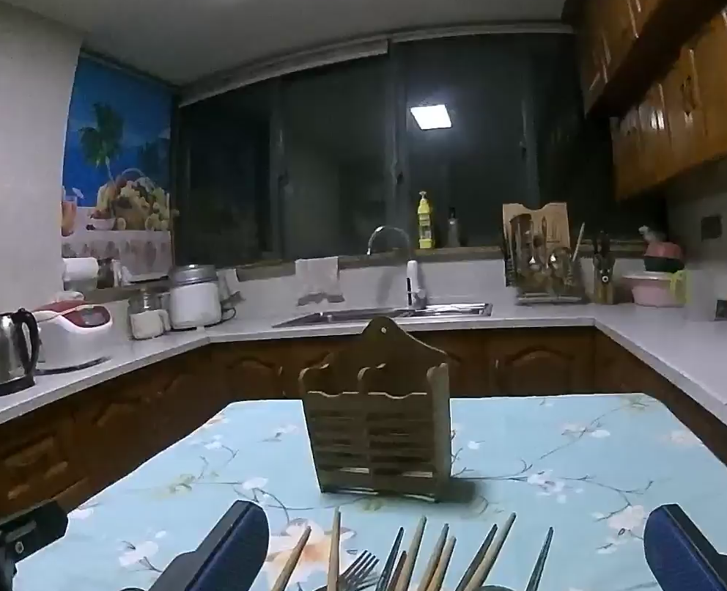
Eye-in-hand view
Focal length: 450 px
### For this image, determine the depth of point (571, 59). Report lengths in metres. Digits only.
1.92

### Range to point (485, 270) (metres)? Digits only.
1.94

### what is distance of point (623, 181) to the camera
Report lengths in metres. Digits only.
1.70

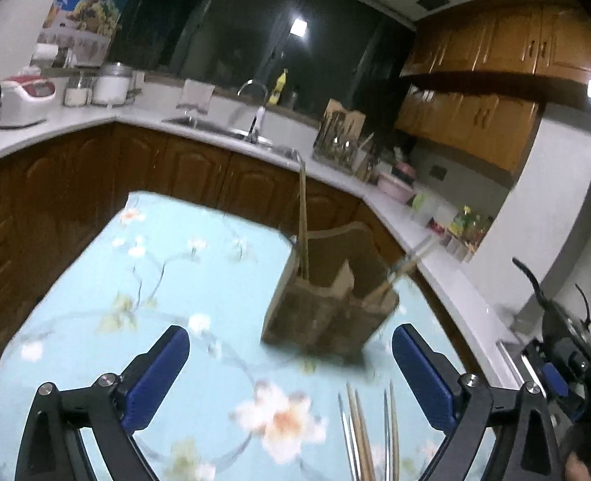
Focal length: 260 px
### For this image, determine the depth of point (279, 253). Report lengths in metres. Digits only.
0.55

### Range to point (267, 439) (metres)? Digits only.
0.21

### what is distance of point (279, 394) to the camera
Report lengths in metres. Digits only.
0.27

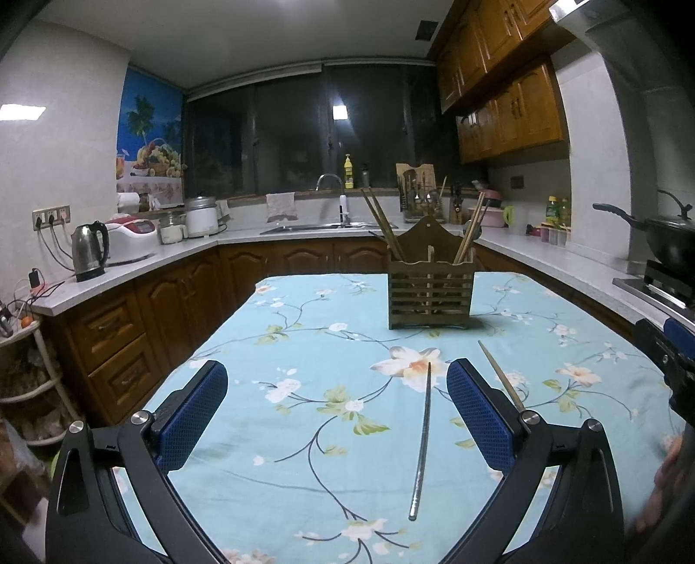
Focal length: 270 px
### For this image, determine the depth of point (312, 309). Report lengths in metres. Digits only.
0.54

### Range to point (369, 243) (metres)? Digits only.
1.44

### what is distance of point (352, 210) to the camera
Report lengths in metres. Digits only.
1.91

